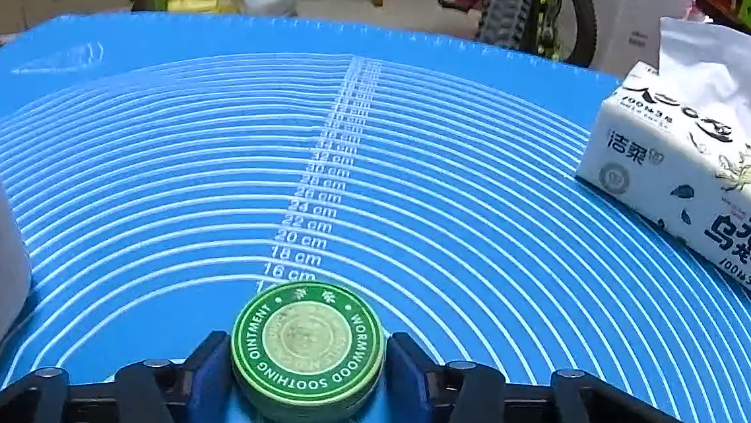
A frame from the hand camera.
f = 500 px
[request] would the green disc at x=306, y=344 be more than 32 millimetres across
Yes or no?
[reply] Yes.
